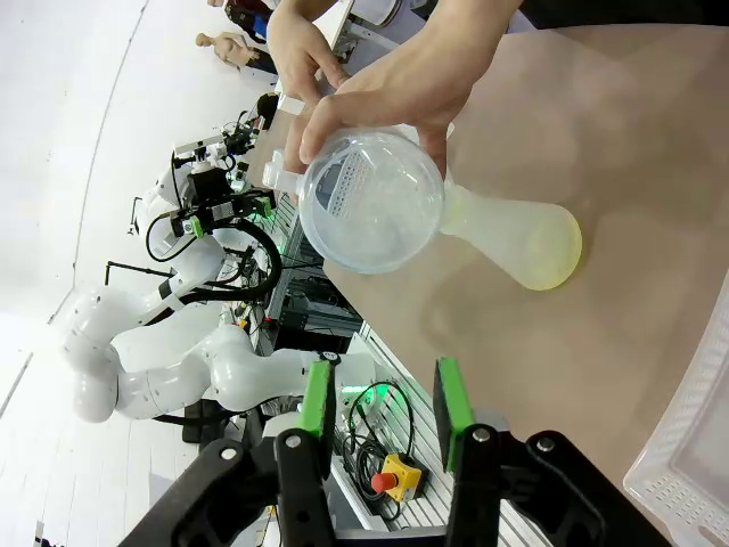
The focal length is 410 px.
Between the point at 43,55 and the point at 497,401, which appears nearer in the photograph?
the point at 497,401

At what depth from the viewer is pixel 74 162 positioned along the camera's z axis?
3456 millimetres

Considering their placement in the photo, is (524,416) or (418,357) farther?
(418,357)

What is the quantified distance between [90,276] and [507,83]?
4.787m

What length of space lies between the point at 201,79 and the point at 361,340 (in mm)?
4005

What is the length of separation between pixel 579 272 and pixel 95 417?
89.0 cm

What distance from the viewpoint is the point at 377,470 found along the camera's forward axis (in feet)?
2.844

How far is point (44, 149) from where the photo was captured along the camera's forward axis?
3.226 metres

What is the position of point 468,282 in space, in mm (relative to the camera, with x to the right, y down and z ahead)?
(147, 4, 582)

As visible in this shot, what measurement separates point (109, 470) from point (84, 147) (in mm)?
3190

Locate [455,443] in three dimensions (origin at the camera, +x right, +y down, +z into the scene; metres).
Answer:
(0.024, 0.045, 0.105)

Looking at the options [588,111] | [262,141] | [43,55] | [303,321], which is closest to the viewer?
[588,111]

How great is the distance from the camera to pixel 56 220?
3.548 meters

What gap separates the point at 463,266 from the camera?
602 mm

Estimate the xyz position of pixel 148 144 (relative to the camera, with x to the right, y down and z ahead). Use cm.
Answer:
(-233.0, -144.6, 382.0)

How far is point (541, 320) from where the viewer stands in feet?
1.494

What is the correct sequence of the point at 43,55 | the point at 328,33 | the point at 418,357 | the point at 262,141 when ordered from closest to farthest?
1. the point at 418,357
2. the point at 328,33
3. the point at 262,141
4. the point at 43,55

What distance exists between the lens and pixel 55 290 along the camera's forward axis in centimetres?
375.3

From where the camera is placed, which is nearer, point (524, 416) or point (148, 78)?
point (524, 416)

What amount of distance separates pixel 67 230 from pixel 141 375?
4.068m

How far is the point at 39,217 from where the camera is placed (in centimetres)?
342.5

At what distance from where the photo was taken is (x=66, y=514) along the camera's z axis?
1.732 metres

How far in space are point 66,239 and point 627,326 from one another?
16.104 ft
